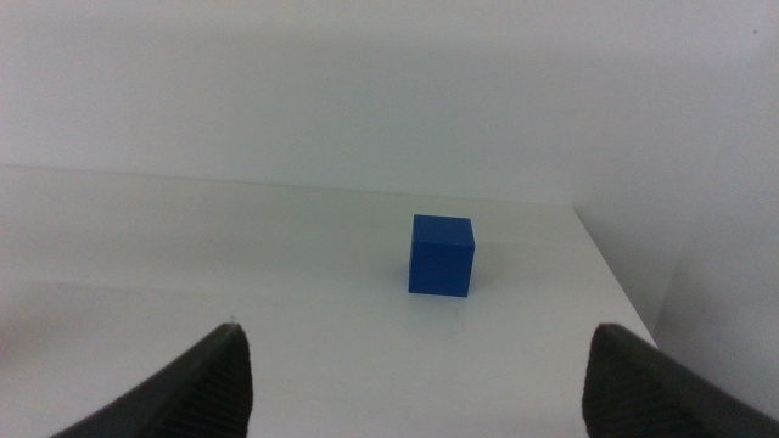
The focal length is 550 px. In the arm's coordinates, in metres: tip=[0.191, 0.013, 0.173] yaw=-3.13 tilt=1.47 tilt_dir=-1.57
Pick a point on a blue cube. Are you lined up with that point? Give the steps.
Blue cube: at (441, 254)
Where the gripper would land, going straight down: below the image
Gap right in the image ≈ 0.045 m
Gap up in the image ≈ 0.290 m
Image right, in the arm's axes = (cos(yaw), sin(yaw)) = (cos(-3.13), sin(-3.13)) = (-1.000, -0.012)
Image up, in the arm's axes = (-sin(yaw), cos(yaw)) = (0.012, -1.000)
Move = gap right × image right + gap up × image up = 0.045 × (-1.000, -0.012) + 0.290 × (0.012, -1.000) = (-0.042, -0.291) m
Target = tip + move = (0.191, 0.013) + (-0.042, -0.291) = (0.149, -0.278) m
Distance to move = √((-0.042)² + (-0.291)²) = 0.294 m
Lined up (within 0.02 m)? 0.294 ≥ 0.02, so no
